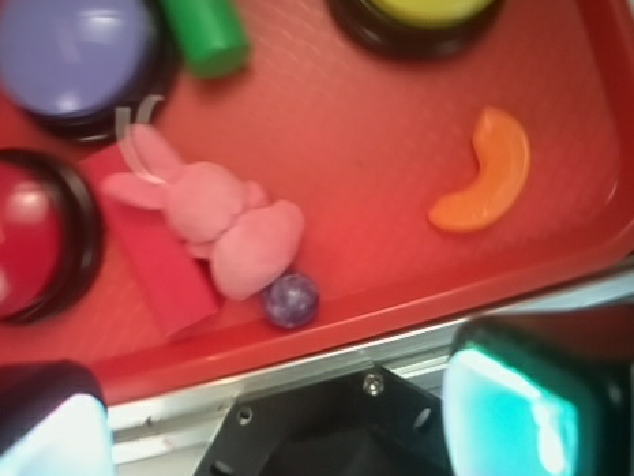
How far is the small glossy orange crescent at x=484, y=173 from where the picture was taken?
8.4 inches
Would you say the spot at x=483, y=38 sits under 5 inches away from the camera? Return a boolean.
false
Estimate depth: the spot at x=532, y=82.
8.8 inches
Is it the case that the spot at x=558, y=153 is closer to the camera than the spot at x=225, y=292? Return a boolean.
false
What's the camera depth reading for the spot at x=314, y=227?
8.6 inches
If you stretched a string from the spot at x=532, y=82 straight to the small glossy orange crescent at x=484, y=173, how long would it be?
2.2 inches
